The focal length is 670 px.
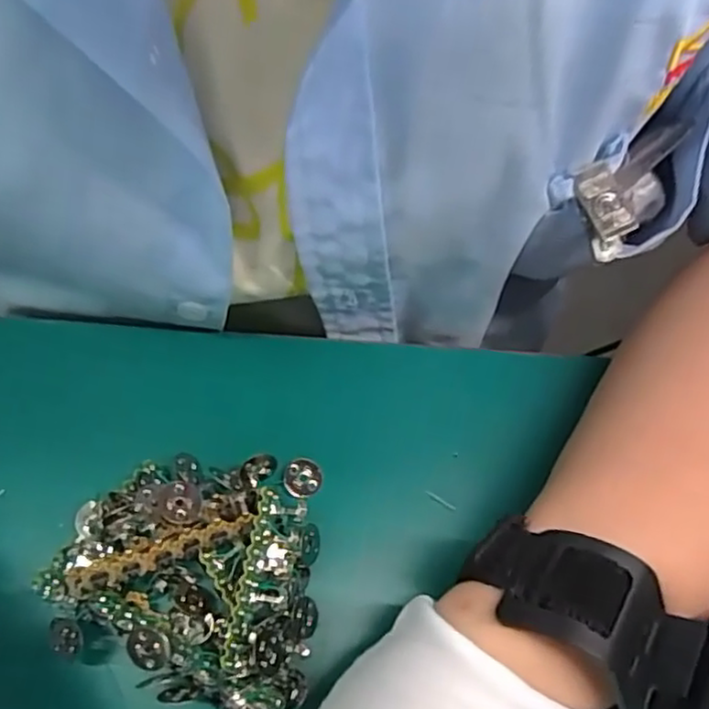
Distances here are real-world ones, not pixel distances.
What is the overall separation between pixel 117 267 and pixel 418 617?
156mm

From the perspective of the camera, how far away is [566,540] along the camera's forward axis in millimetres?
189

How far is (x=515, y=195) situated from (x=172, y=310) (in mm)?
129

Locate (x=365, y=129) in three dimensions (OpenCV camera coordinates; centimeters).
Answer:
(0.2, -6.3, 21.3)

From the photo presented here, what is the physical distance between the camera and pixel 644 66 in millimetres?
206

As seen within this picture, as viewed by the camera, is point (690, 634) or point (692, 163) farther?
point (692, 163)

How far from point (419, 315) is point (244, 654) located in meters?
0.152

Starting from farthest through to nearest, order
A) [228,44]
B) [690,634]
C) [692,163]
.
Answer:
1. [692,163]
2. [228,44]
3. [690,634]

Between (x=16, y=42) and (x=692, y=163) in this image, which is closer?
(x=16, y=42)

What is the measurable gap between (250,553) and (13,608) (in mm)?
98

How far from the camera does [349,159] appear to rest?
0.716ft

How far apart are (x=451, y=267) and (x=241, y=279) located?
7.7 centimetres

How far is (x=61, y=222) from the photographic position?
0.740 ft

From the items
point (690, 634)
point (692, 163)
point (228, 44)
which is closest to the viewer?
point (690, 634)

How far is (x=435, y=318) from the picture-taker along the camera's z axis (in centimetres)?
28.7

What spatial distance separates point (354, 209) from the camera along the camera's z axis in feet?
0.744

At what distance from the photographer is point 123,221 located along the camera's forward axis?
226 mm

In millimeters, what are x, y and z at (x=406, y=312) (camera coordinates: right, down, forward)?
(20, -14, 288)

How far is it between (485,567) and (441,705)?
0.133 ft

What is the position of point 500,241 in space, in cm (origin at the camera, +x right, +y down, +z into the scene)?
(4.8, -3.5, 24.3)

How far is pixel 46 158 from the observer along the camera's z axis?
8.24 inches

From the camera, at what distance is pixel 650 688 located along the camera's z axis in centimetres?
16.8

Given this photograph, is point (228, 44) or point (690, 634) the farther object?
point (228, 44)
